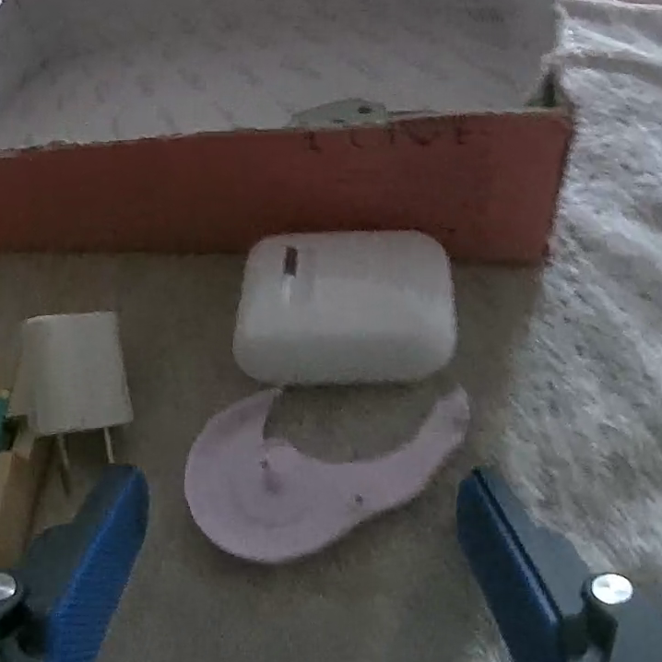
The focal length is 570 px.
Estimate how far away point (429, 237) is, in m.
0.14
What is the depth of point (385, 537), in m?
0.12
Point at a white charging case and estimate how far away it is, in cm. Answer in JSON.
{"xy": [360, 307], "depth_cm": 13.3}
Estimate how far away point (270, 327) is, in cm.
13.5
